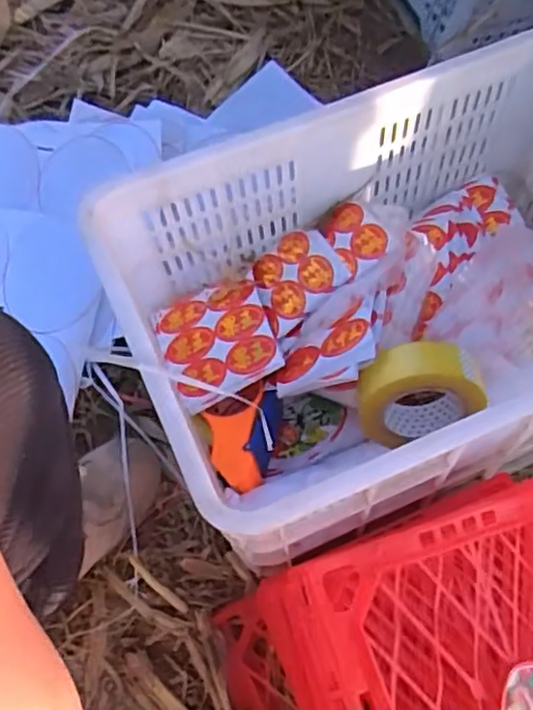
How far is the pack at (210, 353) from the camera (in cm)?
74.8
